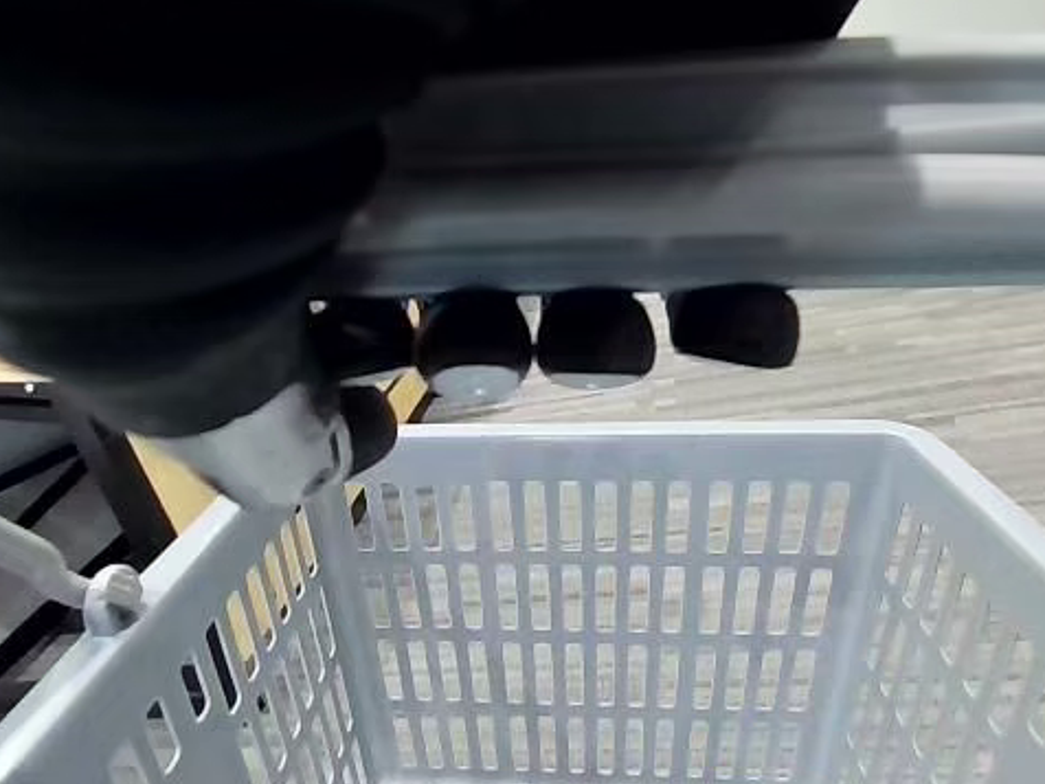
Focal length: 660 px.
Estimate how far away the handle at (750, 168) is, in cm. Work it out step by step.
Actual size ≈ 2.3 cm
Edge pixels: (748, 57), (753, 281)
Apparent size = sqrt((753 - 748)^2 + (281 - 57)^2) = 224 px
Depth = focal length * actual size / apparent size = 660 * 2.3 / 224 = 6.8 cm
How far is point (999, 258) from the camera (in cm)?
7.0
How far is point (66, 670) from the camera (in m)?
0.16
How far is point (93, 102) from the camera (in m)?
0.05
